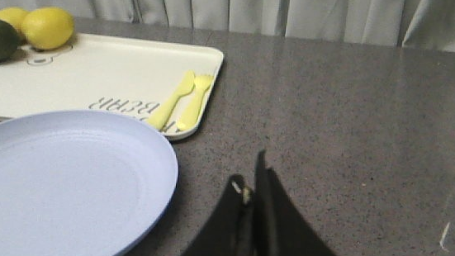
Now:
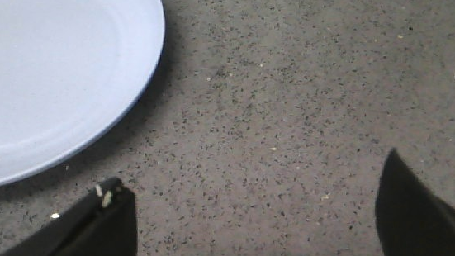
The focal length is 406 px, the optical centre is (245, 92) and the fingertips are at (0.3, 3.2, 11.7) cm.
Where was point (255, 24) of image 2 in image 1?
[247, 175]
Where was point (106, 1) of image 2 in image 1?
[131, 159]
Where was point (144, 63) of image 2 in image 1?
[158, 202]
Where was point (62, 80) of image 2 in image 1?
[92, 216]
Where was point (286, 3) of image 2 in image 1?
[272, 160]
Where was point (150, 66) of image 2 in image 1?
[163, 204]
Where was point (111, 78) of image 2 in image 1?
[131, 214]
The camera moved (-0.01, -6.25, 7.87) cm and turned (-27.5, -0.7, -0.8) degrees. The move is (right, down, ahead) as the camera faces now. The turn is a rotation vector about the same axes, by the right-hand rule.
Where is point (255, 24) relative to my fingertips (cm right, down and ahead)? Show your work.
Same point in image 1: (247, 175)
Lens distortion: small
Corrected for the turn = (247, 175) rotated by (27.5, 0.7, 0.8) degrees = (252, -24)
Shift in y = -24 - 24 = -48 px
Pixels from centre = -24 - 92 = -116 px
Depth = (focal length * move down - pixels from centre * move ahead) / shift = (406 * (-6.25) - (-116) * 7.87) / (-48) = (-2537.5 - (-912.92)) / (-48) = -1624.58 / (-48) = 33.8 cm
Right of the camera = (x - centre x) * depth / focal length = (255 - 245) * 33.8 / 406 = 0.8 cm
Down from the camera = (y - centre y) * depth / focal length = (24 - 92) * 33.8 / 406 = -5.7 cm
Offset = (right, down, depth) - fingertips = (0.8, -5.7, 33.8) - (0.3, 3.2, 11.7) = (0.5, -8.9, 22.1) cm
Between the fingers? no
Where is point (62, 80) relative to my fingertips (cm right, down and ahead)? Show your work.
Same point in image 1: (92, 216)
Lens distortion: small
Corrected for the turn = (92, 216) rotated by (27.5, 0.7, 0.8) degrees = (101, 14)
Shift in y = 14 - 80 = -66 px
Pixels from centre = 14 - 92 = -78 px
Depth = (focal length * move down - pixels from centre * move ahead) / shift = (406 * (-6.25) - (-78) * 7.87) / (-66) = (-2537.5 - (-613.86)) / (-66) = -1923.64 / (-66) = 29.1 cm
Right of the camera: about -13.0 cm
Down from the camera: about -0.9 cm
Offset = (right, down, depth) - fingertips = (-13.0, -0.9, 29.1) - (0.3, 3.2, 11.7) = (-13.3, -4.1, 17.4) cm
Between the fingers? no
